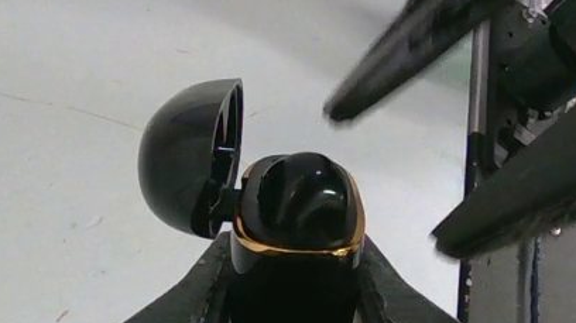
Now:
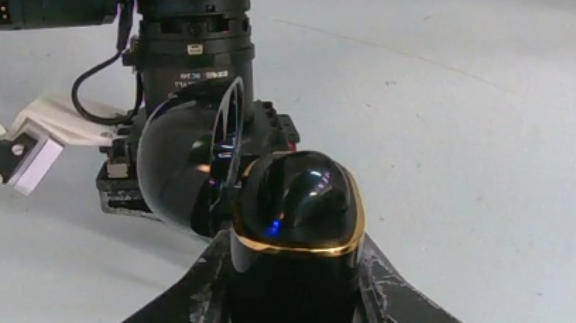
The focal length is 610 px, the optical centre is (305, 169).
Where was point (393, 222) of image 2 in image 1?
out of view
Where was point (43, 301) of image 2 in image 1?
out of view
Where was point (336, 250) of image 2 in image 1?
moved
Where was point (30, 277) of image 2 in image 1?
out of view
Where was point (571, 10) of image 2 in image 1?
[400, 110]
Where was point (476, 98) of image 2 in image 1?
hidden
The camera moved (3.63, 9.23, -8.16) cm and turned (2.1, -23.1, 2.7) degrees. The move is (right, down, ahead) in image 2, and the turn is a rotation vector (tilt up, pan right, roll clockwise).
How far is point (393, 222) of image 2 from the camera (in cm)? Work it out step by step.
In image 1: out of view, so can't triangulate
Estimated depth: about 40.0 cm
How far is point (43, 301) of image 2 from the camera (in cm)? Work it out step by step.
In image 1: out of view, so can't triangulate
Estimated depth: about 36.5 cm
